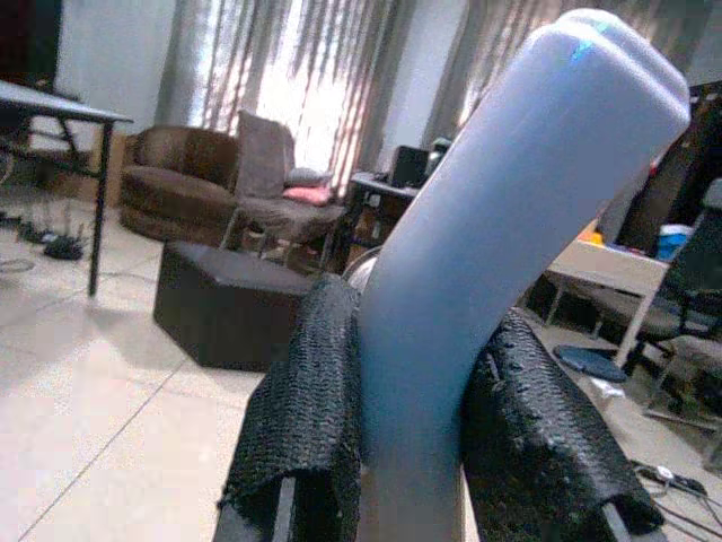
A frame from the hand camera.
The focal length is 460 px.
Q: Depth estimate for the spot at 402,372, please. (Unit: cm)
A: ~7.3 cm
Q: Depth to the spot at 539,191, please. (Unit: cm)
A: ~6.5 cm
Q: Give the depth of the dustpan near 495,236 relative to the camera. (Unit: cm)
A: ~6.7 cm
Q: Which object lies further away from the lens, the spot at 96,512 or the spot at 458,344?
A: The spot at 96,512
